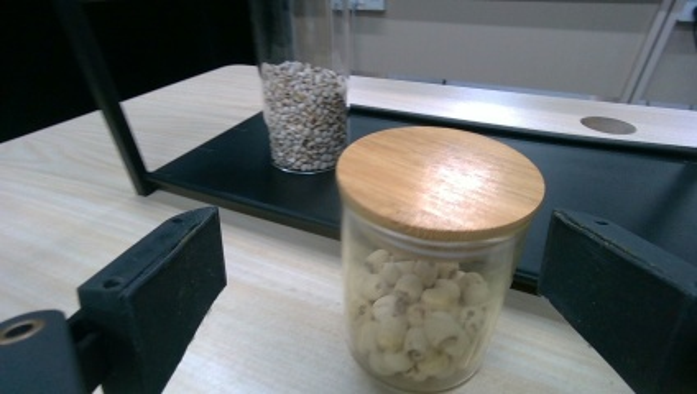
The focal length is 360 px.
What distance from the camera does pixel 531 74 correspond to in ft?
5.149

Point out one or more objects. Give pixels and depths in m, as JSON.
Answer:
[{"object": "short jar", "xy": [439, 253], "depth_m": 0.111}, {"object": "wooden lid", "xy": [441, 178], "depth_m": 0.130}]

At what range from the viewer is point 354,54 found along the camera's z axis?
1827 millimetres

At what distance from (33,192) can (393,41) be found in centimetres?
169.7

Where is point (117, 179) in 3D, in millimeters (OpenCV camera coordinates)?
(-189, -16, 291)

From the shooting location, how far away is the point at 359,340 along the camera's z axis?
0.151m

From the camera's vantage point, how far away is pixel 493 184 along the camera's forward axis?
126 mm

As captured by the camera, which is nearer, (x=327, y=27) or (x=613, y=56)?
(x=327, y=27)

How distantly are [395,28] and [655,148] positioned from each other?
5.140 feet

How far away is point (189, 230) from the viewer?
0.079 m

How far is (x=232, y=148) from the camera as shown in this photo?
321mm

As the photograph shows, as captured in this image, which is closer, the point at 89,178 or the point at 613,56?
the point at 89,178

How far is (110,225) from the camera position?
0.788ft

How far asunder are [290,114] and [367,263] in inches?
5.98

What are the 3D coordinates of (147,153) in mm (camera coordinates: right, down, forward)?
(-188, -42, 333)

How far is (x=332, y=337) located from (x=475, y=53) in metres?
1.719

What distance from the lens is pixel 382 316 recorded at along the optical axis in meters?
0.134

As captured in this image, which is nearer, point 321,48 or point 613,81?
point 321,48
